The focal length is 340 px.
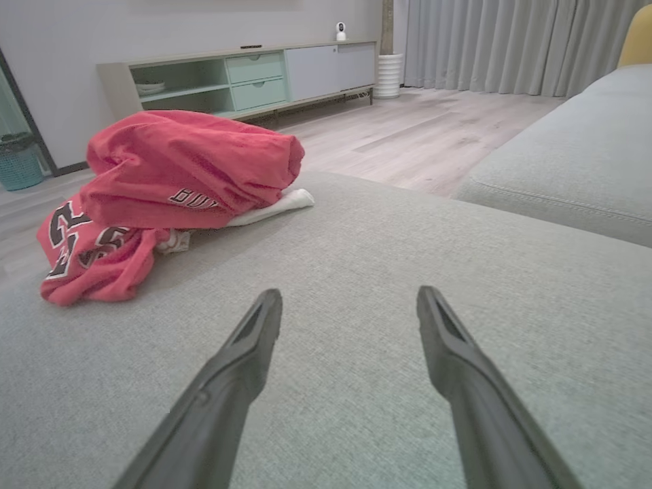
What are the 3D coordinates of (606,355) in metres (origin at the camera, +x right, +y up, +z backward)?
(0.155, -0.061, -0.169)

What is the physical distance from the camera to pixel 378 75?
10.478 ft

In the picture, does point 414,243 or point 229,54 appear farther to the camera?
point 229,54

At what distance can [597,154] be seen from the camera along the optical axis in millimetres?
509

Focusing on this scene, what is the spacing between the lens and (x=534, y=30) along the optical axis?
2.92 meters

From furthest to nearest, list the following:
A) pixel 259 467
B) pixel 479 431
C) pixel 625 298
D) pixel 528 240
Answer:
pixel 528 240, pixel 625 298, pixel 259 467, pixel 479 431

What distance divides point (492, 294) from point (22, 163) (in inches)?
92.16

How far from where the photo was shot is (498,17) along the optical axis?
3.07 m

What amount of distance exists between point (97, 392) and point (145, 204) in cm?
15.5

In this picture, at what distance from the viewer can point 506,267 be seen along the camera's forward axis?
0.818ft

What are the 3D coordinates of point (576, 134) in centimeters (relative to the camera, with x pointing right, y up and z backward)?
(46.7, 20.7, -60.7)

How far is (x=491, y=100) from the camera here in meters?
2.99

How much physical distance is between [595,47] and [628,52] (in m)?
0.97

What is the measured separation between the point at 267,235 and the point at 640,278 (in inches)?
12.27

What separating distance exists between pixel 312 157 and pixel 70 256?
1645 mm

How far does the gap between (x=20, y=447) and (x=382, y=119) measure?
8.668 feet

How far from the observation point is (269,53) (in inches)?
87.50

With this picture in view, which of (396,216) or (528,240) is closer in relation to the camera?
(528,240)

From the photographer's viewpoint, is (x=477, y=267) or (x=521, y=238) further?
(x=521, y=238)

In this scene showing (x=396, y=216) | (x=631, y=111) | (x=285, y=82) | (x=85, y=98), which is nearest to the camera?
(x=396, y=216)

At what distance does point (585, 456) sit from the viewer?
0.421 ft

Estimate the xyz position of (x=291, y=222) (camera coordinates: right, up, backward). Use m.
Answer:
(-0.037, 0.023, -0.358)

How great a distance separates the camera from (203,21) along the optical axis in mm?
2213
